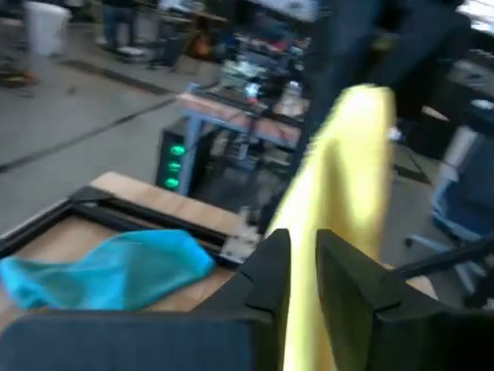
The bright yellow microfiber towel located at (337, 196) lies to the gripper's right.
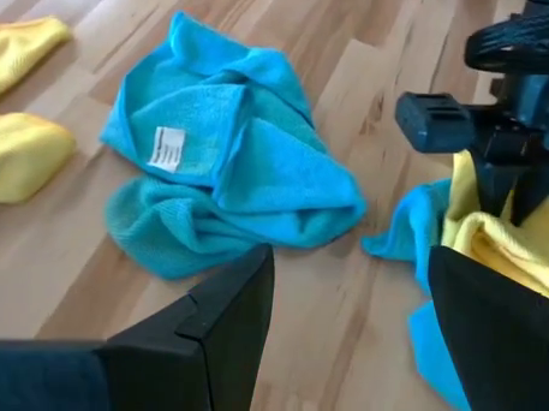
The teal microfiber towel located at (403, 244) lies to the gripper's right.
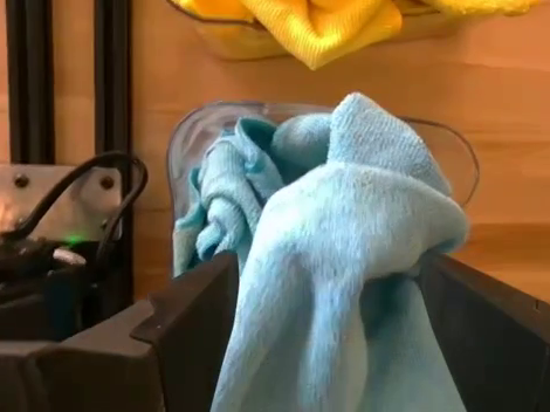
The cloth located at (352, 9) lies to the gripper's right.
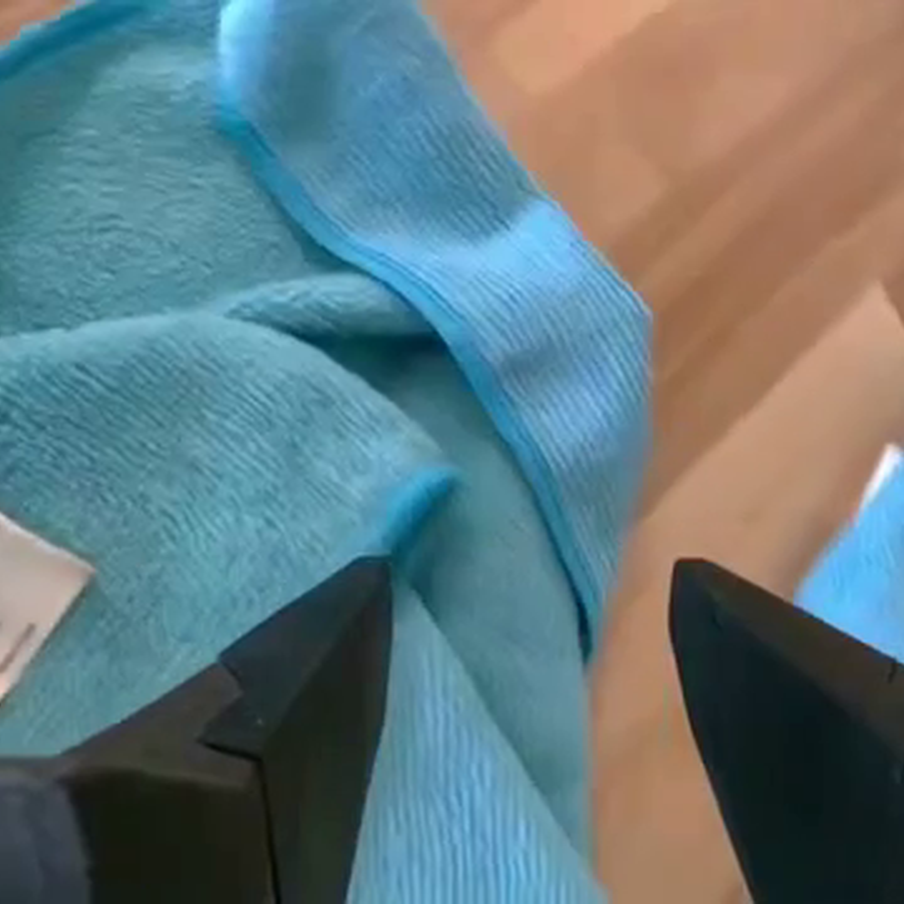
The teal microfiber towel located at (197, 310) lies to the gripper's left.
